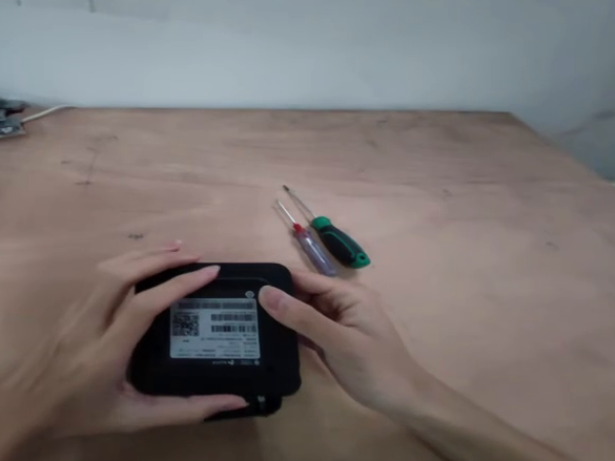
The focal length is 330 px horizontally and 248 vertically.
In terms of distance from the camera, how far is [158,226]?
0.34 m

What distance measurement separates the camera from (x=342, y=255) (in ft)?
1.26

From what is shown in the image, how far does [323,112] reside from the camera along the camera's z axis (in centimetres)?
57.9

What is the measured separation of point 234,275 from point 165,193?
0.663 feet

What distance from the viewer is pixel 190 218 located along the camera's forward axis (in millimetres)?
359

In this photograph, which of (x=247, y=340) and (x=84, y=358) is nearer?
(x=84, y=358)

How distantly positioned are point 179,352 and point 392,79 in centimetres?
60.9

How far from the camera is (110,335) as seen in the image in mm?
167

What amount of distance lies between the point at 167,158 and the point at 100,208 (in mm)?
133

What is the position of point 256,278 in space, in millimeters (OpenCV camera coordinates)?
(-35, 43, 234)

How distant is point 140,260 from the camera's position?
194mm

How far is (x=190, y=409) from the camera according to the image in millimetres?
202

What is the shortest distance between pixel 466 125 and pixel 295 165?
36.3 cm

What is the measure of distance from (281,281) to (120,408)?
141mm

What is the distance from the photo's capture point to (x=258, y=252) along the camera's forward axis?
1.205 feet

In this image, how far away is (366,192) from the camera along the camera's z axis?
474 millimetres

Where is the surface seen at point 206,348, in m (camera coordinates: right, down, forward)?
(-0.064, 0.100, 0.215)

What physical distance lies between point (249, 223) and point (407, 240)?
0.18 m

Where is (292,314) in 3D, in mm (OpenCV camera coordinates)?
(-11, 68, 221)
